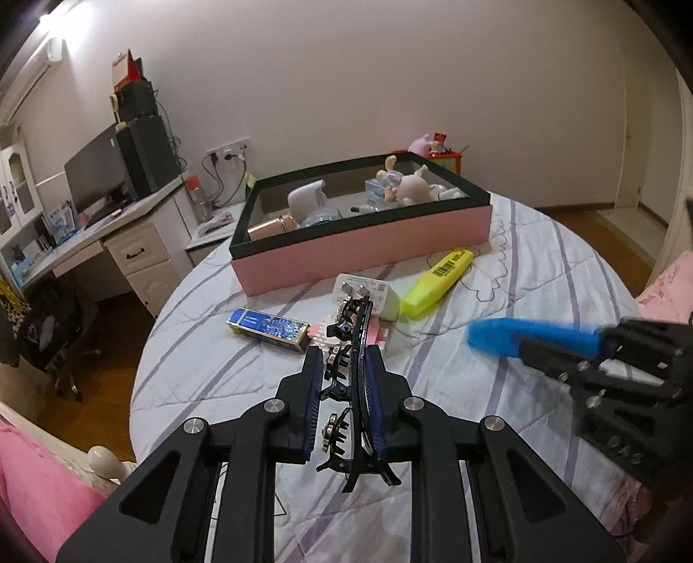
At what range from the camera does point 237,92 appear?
100.9 cm

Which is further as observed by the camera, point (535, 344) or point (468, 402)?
point (468, 402)

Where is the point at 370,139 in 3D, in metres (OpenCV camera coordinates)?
(0.165, -0.779, 1.270)

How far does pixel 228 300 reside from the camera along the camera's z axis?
0.865ft

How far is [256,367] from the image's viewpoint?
193mm

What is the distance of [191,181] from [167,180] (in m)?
0.136

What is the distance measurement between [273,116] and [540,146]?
182.0 centimetres

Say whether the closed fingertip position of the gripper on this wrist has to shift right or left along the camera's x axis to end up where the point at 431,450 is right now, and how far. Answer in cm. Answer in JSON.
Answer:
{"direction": "right", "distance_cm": 2.3}

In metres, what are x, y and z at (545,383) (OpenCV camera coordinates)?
(0.142, 0.068, 0.134)

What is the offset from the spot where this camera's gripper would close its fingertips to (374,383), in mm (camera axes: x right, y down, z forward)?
(12, 0, -42)

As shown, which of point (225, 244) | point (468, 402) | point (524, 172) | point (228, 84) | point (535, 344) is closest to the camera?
point (535, 344)

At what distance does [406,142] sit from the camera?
130.1 centimetres

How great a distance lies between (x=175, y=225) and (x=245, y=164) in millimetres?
492

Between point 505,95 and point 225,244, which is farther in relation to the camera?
point 505,95

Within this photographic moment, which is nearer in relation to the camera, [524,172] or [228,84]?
[228,84]

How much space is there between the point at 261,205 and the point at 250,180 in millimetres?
932

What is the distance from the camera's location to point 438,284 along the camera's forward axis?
217 mm

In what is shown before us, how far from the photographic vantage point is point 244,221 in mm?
302

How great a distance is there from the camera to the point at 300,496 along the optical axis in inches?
4.47

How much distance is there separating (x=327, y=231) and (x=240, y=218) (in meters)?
0.121

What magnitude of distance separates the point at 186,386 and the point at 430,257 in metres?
0.262

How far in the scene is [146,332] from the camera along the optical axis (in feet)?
4.362

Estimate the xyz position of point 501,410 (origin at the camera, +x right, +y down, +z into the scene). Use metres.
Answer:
(0.102, 0.079, 0.132)

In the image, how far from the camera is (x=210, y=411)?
0.164 meters

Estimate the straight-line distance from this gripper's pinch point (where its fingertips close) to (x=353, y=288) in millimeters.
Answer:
65

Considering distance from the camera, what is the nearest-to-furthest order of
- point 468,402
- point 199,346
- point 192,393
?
point 468,402, point 192,393, point 199,346

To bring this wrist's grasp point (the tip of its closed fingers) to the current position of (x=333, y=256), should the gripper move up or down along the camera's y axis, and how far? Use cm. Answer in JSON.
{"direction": "up", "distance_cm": 6.3}
